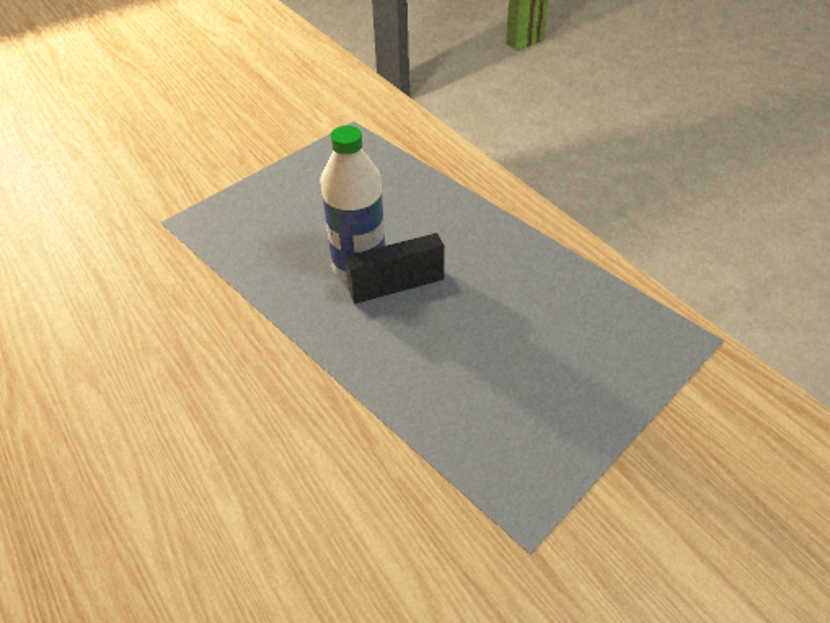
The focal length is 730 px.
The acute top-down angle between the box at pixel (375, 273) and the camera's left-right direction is 20°.
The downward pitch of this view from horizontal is 48°.
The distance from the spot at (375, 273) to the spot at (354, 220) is 5.9 cm.
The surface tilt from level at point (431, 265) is 90°.
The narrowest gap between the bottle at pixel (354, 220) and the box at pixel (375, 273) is 0.6 cm.
